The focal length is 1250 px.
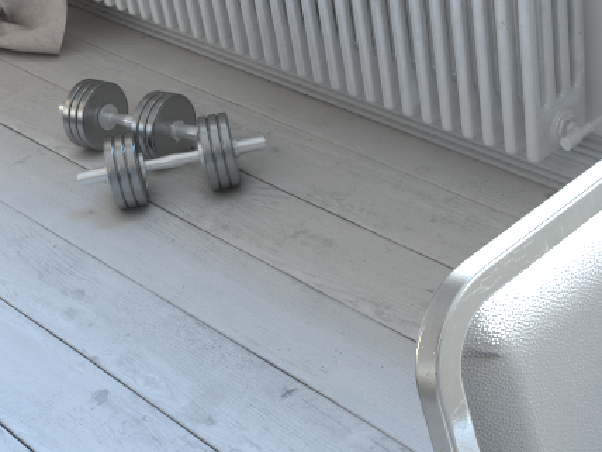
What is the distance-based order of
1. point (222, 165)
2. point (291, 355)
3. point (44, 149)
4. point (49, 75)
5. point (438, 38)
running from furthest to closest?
1. point (49, 75)
2. point (44, 149)
3. point (222, 165)
4. point (438, 38)
5. point (291, 355)

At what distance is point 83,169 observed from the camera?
7.51 feet

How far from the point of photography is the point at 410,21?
1.98m

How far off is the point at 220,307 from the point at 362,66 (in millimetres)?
489

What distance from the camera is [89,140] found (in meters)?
2.29

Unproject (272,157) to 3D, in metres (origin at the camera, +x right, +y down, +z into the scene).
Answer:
(-0.05, -0.12, 2.22)

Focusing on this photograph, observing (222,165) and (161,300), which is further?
(222,165)

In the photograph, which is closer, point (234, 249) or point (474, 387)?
point (474, 387)

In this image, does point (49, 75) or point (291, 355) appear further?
point (49, 75)

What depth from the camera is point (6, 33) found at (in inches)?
108

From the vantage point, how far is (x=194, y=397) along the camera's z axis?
1.72m

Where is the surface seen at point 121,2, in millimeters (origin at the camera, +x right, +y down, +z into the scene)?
(-372, -464, 2584)

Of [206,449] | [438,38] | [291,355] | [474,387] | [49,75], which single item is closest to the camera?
[474,387]

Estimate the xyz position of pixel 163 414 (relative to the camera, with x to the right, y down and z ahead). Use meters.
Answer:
(-0.19, 0.26, 1.70)

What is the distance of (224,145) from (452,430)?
1571 mm

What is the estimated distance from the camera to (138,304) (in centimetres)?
192

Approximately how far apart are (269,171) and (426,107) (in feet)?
1.08

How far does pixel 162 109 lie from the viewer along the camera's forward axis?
2.19m

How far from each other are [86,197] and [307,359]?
64 centimetres

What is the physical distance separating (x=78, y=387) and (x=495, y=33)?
80 centimetres

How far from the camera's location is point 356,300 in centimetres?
184

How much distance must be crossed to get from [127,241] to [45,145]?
420 mm

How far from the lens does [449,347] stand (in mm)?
532
